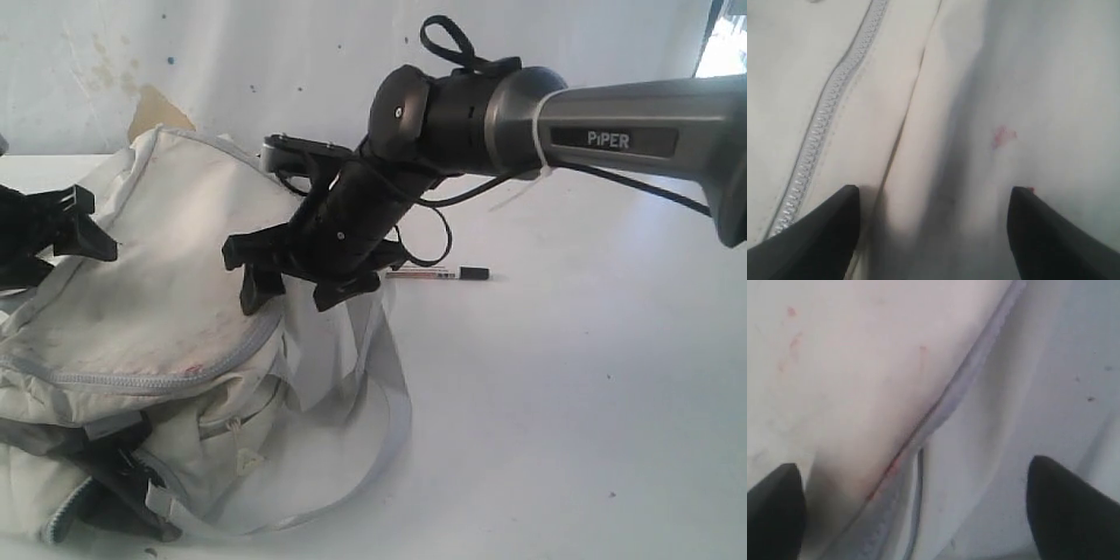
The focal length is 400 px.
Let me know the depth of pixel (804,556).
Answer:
12 centimetres.
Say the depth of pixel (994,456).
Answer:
20 centimetres.
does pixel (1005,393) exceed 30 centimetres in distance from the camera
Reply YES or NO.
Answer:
NO.
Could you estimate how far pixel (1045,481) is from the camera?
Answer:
11 centimetres.
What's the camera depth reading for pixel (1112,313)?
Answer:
18 centimetres.
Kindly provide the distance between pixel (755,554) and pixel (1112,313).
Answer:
17 centimetres.
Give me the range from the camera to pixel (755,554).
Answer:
9 centimetres.
